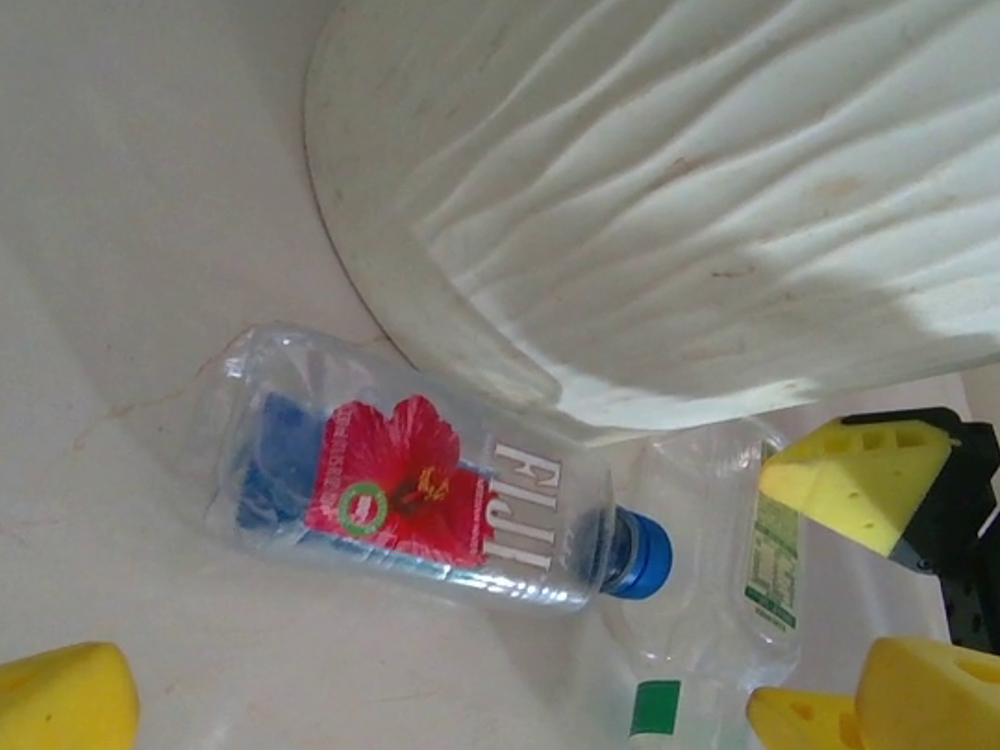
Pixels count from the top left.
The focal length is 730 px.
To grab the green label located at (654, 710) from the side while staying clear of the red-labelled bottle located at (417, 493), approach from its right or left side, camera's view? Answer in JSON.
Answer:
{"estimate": "right"}
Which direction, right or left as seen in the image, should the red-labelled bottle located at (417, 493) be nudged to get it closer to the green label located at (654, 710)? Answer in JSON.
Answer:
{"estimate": "right"}
